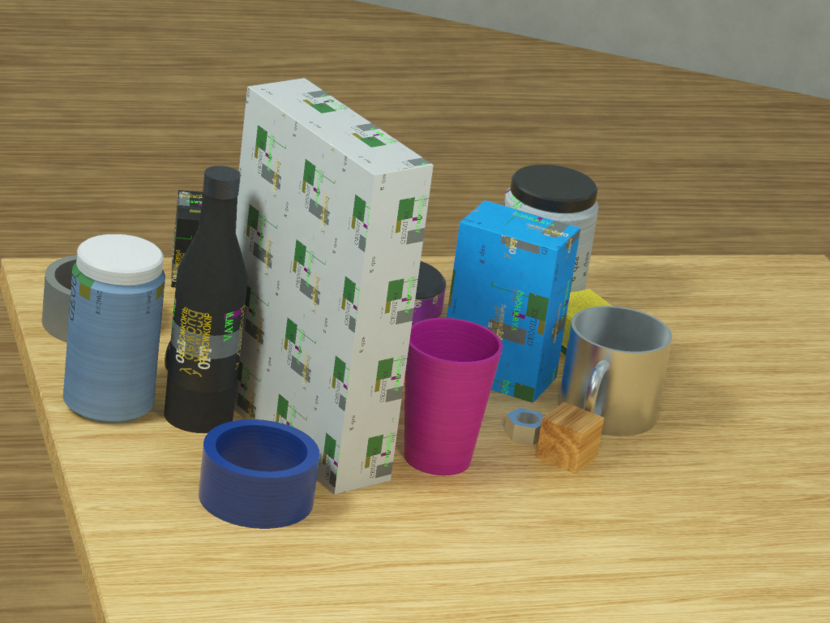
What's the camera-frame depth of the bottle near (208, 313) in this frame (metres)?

2.35

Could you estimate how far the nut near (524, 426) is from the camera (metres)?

2.45

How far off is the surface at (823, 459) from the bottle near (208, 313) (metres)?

0.57

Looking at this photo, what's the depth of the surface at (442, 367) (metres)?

2.33

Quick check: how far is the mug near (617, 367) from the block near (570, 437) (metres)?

0.09

